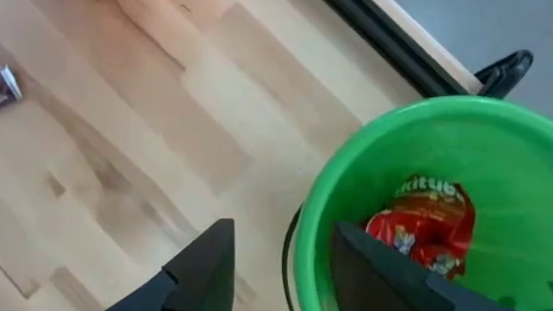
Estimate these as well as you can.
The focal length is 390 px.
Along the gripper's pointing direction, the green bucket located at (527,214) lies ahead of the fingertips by 12.0 centimeters.
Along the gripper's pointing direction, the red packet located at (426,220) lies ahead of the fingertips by 13.6 centimeters.
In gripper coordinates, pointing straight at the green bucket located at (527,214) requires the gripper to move down.
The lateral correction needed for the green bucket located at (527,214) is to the right.
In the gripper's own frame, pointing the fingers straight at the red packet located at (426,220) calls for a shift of 10.3 centimeters to the right and 6.4 centimeters down.
